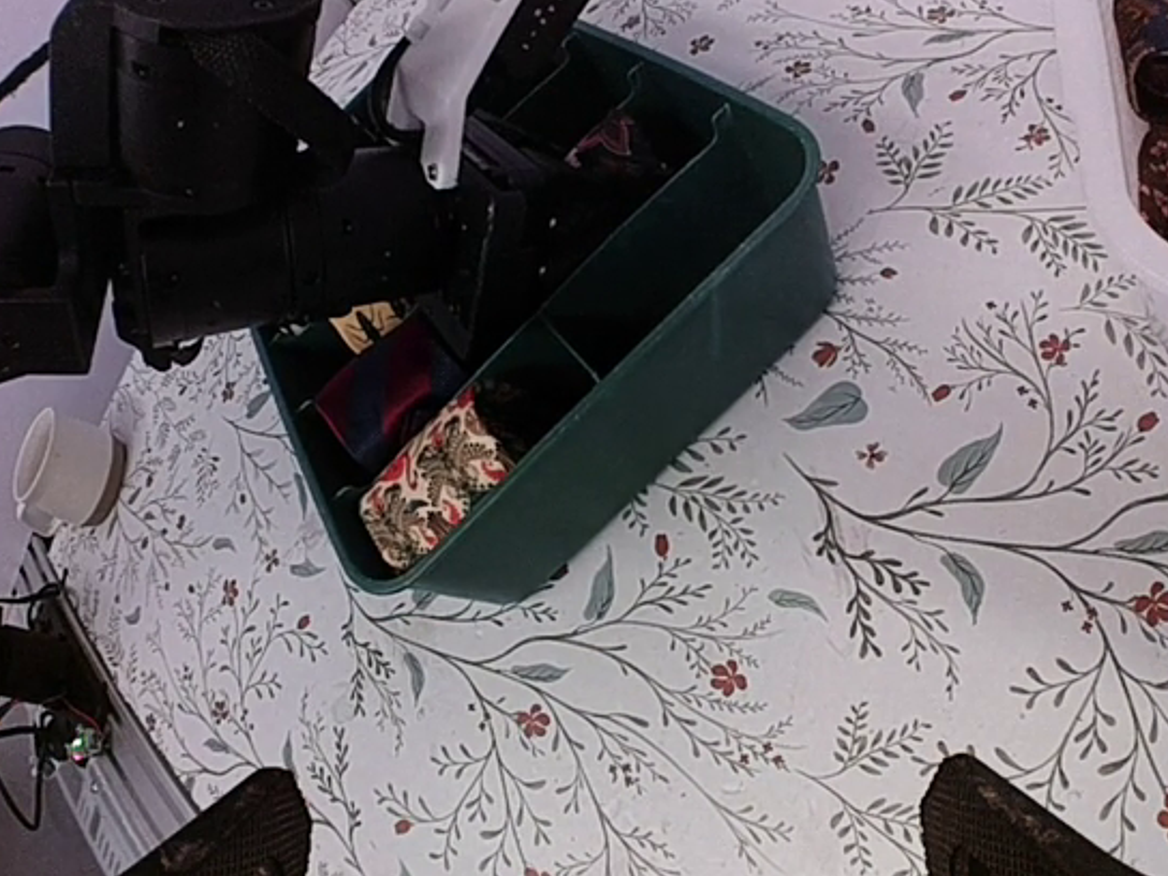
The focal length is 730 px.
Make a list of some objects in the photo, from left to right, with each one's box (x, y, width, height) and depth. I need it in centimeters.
white mug: [13, 408, 114, 129], 50.4 cm
green plastic organizer box: [256, 26, 579, 575], 30.7 cm
folded dark cloth: [316, 316, 152, 158], 29.4 cm
folded patterned cloth: [361, 391, 154, 182], 26.3 cm

